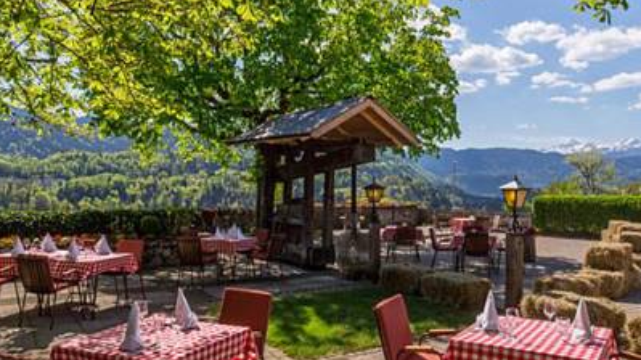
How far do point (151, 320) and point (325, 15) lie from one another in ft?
43.4

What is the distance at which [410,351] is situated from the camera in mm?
4572

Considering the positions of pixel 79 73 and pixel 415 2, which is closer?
pixel 415 2

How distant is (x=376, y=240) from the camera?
11.6 m

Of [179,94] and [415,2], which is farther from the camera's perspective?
[179,94]

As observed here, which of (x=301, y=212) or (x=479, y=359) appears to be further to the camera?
(x=301, y=212)

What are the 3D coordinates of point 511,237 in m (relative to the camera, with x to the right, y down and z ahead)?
(2.83, 0.84, 7.59)

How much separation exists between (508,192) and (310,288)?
4541 mm

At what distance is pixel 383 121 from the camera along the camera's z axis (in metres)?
11.6

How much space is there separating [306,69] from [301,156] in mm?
3134

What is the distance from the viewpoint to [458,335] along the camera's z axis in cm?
407

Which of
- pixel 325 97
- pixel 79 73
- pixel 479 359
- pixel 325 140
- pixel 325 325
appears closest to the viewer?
pixel 479 359

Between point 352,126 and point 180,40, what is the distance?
4.64 metres

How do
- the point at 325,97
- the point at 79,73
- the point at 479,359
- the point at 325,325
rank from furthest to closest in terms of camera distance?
the point at 325,97
the point at 79,73
the point at 325,325
the point at 479,359

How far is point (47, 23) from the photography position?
25.6ft

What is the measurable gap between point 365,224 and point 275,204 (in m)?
7.85

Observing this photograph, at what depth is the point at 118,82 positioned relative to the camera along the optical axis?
885cm

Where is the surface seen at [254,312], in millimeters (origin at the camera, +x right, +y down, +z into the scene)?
(-626, 1271, 4996)

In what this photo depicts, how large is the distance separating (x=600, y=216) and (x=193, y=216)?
16.7 metres

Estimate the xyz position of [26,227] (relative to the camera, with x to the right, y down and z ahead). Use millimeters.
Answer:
(-7838, 1287, 14379)

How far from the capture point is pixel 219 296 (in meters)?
9.88

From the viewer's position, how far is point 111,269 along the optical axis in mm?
8775

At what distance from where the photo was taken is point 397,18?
682 inches
